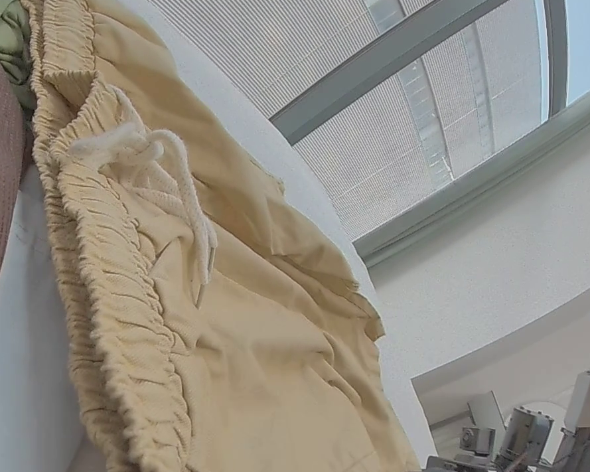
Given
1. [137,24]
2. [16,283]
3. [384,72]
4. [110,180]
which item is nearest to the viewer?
[16,283]

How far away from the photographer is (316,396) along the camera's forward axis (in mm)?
243

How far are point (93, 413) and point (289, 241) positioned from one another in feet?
0.801

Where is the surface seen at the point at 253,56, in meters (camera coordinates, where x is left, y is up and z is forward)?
(0.117, 0.696, 1.312)

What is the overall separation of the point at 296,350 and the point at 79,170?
0.620ft

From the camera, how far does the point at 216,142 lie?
20.3 centimetres

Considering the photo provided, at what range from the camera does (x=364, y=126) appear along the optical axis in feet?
5.534

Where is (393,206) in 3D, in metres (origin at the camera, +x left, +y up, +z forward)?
(-0.596, 0.187, 2.207)

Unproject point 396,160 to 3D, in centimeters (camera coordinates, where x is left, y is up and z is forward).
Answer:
(-54.8, 40.0, 194.2)

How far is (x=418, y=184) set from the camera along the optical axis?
2.148 m

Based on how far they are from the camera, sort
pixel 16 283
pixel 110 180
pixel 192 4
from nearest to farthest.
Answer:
1. pixel 16 283
2. pixel 110 180
3. pixel 192 4

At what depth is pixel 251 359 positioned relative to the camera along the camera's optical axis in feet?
0.582

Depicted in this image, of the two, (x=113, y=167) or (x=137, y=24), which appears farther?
(x=137, y=24)

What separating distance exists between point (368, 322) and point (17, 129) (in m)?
0.431

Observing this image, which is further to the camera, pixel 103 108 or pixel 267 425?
pixel 267 425

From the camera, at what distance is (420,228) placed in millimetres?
2208

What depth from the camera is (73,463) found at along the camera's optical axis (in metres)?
0.073

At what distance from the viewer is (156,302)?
94 millimetres

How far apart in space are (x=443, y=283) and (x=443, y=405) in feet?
3.053

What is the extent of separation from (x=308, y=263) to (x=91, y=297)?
0.266 m

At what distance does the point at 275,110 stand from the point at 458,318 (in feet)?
5.008

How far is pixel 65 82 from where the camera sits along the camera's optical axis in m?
0.121
